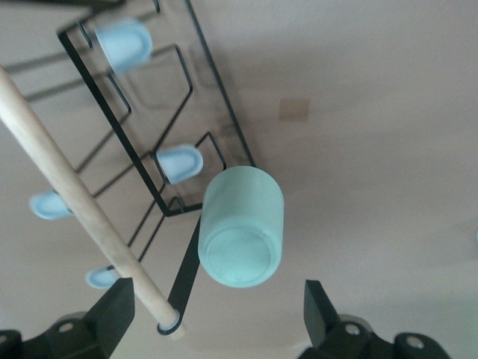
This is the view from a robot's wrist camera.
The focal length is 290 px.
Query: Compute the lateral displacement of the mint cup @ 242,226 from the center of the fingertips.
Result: 0.5 in to the right, approximately.
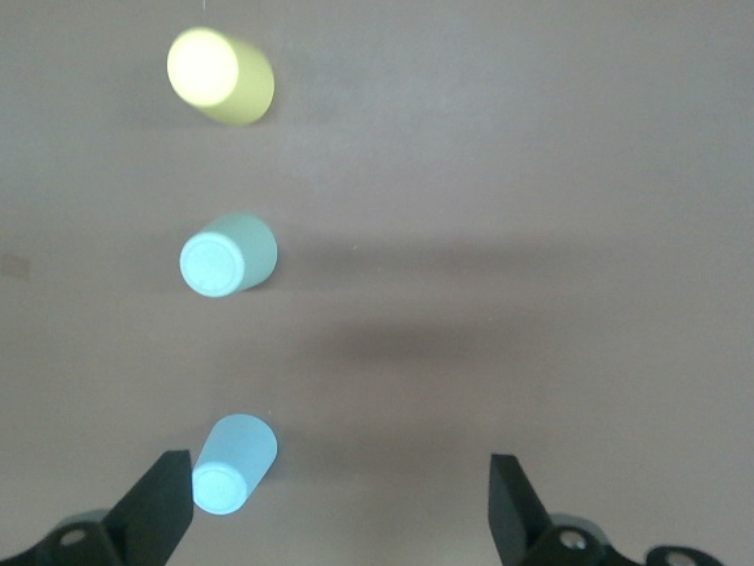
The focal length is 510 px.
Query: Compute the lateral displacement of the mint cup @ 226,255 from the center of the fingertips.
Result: 4.5 in to the left, approximately.
